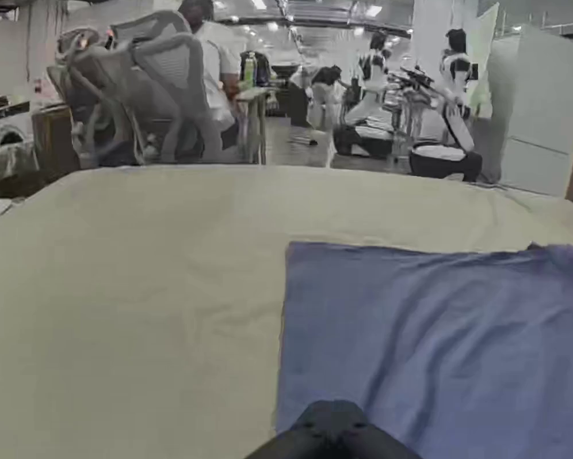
**Question:** I'd like to know which is nearer the camera: the spot at pixel <565, 114> or the spot at pixel <474, 441>. Answer in a sentence.
**Answer:** In the comparison between the spot at pixel <565, 114> and the spot at pixel <474, 441>, the closer to the camera is the spot at pixel <474, 441>.

**Question:** How far is the spot at pixel <400, 319> from where the picture was taken, in m? Answer in a sentence.
**Answer:** The spot at pixel <400, 319> sits 0.367 m from the camera.

**Question:** Please determine how far apart the spot at pixel <400, 319> and the spot at pixel <306, 273> are. Answer in m. Answer in a sentence.
**Answer:** The distance separating the spot at pixel <400, 319> and the spot at pixel <306, 273> is roughly 0.153 m.

**Question:** Which object, the spot at pixel <561, 41> or the spot at pixel <489, 46>, has more distance to the camera? Answer in a sentence.
**Answer:** Given the spot at pixel <561, 41> and the spot at pixel <489, 46>, the farther one from the lens is the spot at pixel <489, 46>.

**Question:** dist the spot at pixel <561, 41> to the spot at pixel <489, 46>, in m? Answer in a sentence.
**Answer:** In the real scene, the spot at pixel <561, 41> and the spot at pixel <489, 46> are separated by 0.909 m, point to point.

**Question:** How far does the camera sit from the spot at pixel <306, 273>, in m? Answer in a sentence.
**Answer:** The camera is separated from the spot at pixel <306, 273> by 0.465 m.

